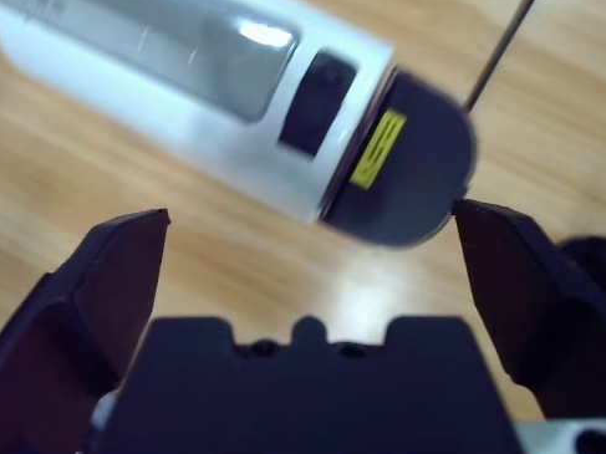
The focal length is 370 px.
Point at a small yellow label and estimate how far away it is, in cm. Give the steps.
Location: (381, 144)
Opposite edges: (358, 186), (397, 112)
Size in pixels = √((397 - 358)² + (186 - 112)²) = 84 px
Real size ≈ 4.9 cm
Distance from the camera = focal length · real size / size in pixels = 370 · 4.9 / 84 = 21.6 cm
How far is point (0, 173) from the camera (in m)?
0.397
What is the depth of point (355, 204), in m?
0.220
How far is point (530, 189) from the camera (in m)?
0.379
